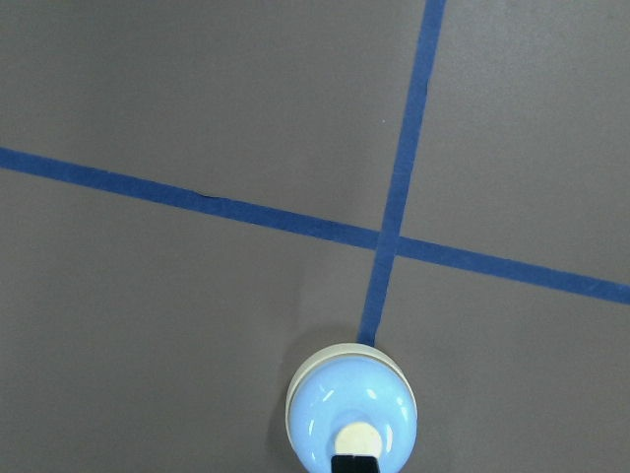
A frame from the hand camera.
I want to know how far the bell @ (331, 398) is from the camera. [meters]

0.201 m

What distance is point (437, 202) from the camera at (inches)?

9.1 in

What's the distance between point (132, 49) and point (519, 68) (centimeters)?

19.6 cm

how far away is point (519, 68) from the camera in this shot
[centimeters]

23.1 cm

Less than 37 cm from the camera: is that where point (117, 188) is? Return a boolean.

True

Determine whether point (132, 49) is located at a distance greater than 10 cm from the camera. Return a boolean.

True

